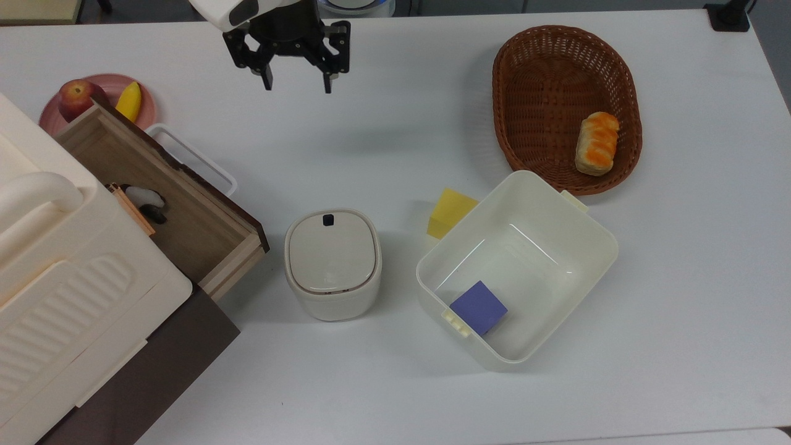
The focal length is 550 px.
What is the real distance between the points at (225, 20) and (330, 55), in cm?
18.0
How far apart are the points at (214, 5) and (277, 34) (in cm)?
8.6
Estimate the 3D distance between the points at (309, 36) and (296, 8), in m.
0.062
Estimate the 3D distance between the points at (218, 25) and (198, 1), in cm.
2.7
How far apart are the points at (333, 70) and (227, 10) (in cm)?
18.4
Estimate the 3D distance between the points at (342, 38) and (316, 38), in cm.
2.9
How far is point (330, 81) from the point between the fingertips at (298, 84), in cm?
4.7
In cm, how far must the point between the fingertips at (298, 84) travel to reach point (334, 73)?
6.0
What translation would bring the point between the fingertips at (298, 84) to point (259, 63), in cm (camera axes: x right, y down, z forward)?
-3.8, -1.1, -5.2
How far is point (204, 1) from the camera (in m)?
0.495
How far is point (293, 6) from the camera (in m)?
0.543
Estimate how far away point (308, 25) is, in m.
0.576
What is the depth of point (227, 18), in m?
0.499
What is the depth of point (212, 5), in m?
0.493
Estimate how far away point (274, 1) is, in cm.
51.5
